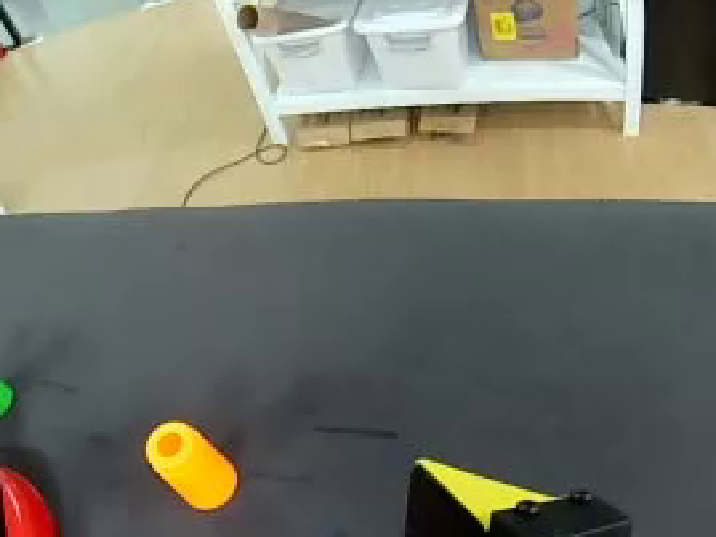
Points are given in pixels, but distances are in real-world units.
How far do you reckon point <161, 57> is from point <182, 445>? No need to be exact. approx. 2727 millimeters
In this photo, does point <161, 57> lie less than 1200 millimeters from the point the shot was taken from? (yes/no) no
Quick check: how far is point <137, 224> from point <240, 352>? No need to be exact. approx. 186 millimeters
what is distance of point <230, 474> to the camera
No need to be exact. approx. 283 millimeters
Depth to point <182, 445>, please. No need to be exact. approx. 260 millimeters
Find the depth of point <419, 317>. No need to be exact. approx. 345 millimeters
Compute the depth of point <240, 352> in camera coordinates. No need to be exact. approx. 353 millimeters
